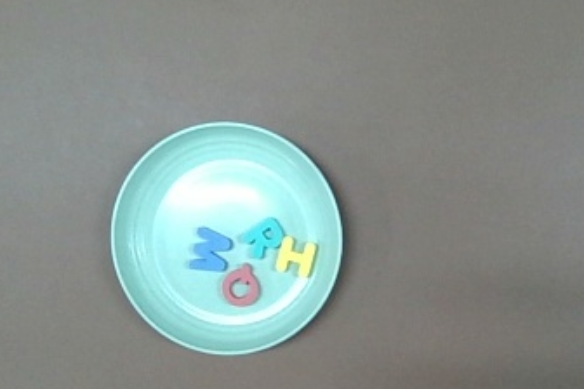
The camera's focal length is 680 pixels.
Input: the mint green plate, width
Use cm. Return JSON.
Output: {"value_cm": 20}
